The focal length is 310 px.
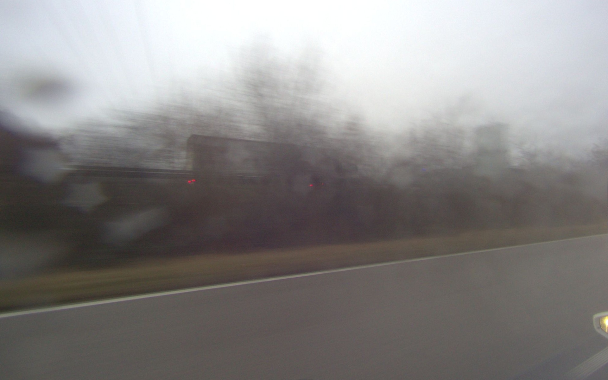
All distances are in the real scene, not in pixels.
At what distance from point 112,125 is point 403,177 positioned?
450 inches

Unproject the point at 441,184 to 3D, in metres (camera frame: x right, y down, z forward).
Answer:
(6.75, -0.37, 15.54)

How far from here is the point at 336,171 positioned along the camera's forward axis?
44.3ft

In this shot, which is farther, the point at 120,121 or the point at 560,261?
the point at 120,121

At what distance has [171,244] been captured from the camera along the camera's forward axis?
8.49m

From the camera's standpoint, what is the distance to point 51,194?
8.95 metres

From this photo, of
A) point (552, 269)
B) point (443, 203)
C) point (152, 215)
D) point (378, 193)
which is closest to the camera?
point (552, 269)

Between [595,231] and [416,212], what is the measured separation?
23.7ft

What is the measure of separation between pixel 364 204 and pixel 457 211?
15.0ft

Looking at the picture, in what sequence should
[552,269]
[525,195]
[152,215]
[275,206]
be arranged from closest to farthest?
[552,269], [152,215], [275,206], [525,195]

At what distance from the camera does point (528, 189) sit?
2039 cm

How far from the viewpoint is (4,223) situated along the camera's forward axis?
728 cm

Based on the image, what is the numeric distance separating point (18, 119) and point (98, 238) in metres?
4.48

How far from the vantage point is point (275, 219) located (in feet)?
34.9

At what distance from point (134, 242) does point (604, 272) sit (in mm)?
10685

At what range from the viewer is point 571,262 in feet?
22.8

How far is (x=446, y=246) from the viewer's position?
8.61 meters

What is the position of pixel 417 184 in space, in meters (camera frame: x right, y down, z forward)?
(5.20, -0.34, 14.58)

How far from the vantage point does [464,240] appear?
10.0 meters

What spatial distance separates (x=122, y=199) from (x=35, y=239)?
2.03 metres

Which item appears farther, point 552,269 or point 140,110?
point 140,110

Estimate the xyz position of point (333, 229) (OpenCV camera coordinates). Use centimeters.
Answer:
(102, 137, 1186)
